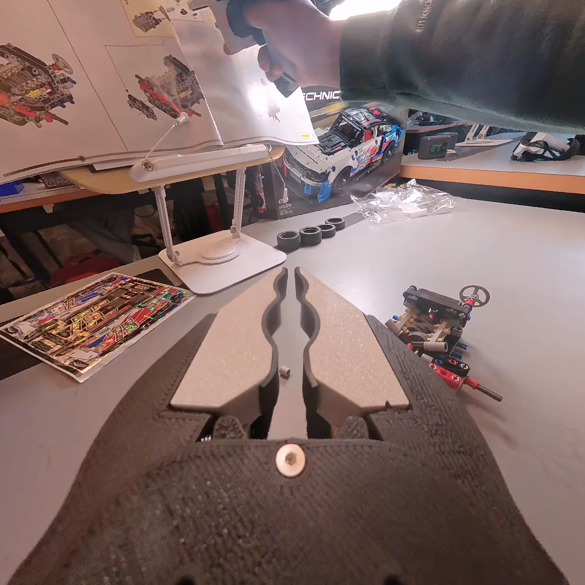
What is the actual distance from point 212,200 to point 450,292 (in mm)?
2208

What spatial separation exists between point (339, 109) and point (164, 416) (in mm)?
656

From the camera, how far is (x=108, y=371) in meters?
0.25

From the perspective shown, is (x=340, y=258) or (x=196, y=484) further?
(x=340, y=258)

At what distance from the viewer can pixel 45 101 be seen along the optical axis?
22.9 centimetres

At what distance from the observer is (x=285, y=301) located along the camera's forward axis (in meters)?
0.32

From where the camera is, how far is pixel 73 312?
1.103ft

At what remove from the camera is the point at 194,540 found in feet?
0.13

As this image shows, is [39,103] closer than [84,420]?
No

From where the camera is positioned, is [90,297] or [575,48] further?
[90,297]

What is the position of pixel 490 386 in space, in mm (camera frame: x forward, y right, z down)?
(204, 164, 78)

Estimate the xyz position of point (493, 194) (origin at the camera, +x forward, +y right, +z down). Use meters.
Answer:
(0.595, 0.487, -0.238)

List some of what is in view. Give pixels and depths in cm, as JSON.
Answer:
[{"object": "empty plastic bag", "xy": [402, 203], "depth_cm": 56.1}, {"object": "partly built Lego chassis", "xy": [441, 320], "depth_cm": 22.6}, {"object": "shiny sticker sheet", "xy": [93, 320], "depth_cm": 31.8}, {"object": "grey table", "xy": [411, 268], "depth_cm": 36.5}, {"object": "white stand", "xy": [218, 266], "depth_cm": 41.0}, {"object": "instruction booklet", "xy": [93, 78], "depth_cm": 25.1}]

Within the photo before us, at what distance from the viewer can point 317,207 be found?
62.9cm

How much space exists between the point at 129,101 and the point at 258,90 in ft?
0.67

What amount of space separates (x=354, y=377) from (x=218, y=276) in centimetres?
34.4

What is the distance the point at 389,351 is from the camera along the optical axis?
80 millimetres

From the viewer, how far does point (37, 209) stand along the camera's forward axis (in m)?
1.19
